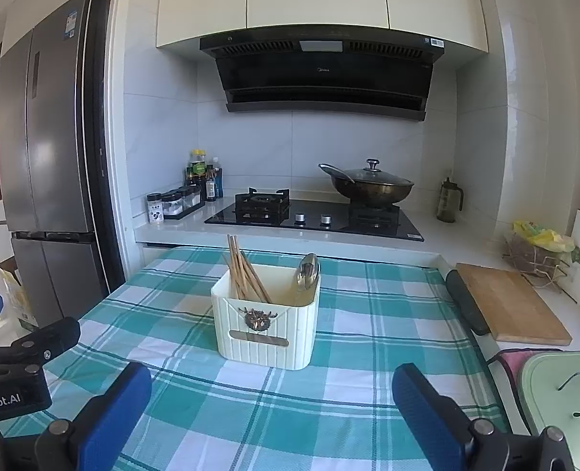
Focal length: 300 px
**What depth would a depth sensor at the camera report for the big grey fridge at (46, 138)? No need to be exact.**
The big grey fridge at (46, 138) lies at roughly 0.85m from the camera.

**distance the wooden cutting board at (510, 303) and the black hood at (323, 71)
No need to be exact.**
The direct distance between the wooden cutting board at (510, 303) and the black hood at (323, 71) works out to 1.04m.

**Tell which is farther away: the wooden cutting board at (510, 303) or the point at (286, 160).**
When the wooden cutting board at (510, 303) and the point at (286, 160) are compared by camera distance, the farther is the point at (286, 160).

